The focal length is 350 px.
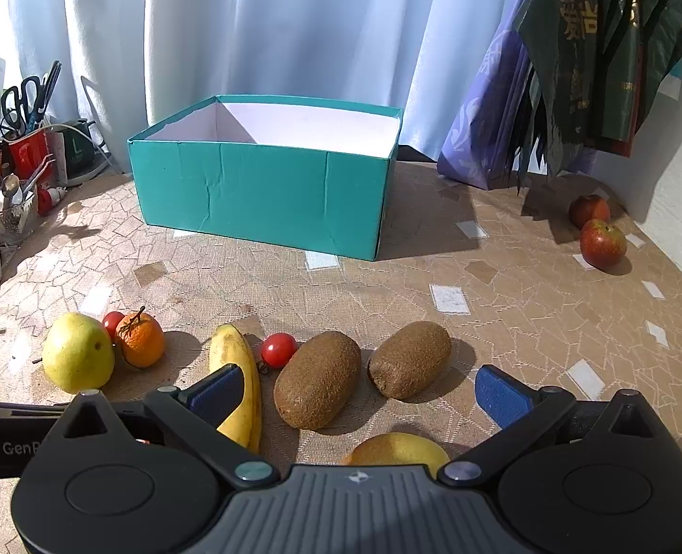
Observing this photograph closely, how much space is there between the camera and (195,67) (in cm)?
49.2

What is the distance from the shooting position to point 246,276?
0.33 m

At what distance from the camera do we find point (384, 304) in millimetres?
311

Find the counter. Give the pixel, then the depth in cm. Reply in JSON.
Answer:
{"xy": [521, 295], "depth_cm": 33.4}

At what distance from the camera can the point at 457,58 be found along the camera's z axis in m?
0.53

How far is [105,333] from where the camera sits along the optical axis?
21.1 cm

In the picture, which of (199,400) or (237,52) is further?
(237,52)

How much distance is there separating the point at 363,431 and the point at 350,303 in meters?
0.12

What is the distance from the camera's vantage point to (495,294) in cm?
33.3

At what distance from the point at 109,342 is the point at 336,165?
9.15 inches

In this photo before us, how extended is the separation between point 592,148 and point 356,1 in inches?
17.66

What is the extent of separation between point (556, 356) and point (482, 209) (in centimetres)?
25.5

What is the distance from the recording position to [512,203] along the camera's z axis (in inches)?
19.37

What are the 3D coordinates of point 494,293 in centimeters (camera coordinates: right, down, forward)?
(15.3, 1.6, 33.3)

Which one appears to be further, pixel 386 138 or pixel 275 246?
pixel 386 138

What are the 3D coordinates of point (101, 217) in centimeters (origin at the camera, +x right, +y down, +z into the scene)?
(-32.7, -8.1, 40.0)

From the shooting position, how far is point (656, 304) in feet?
1.11

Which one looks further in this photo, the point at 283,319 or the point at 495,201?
the point at 495,201
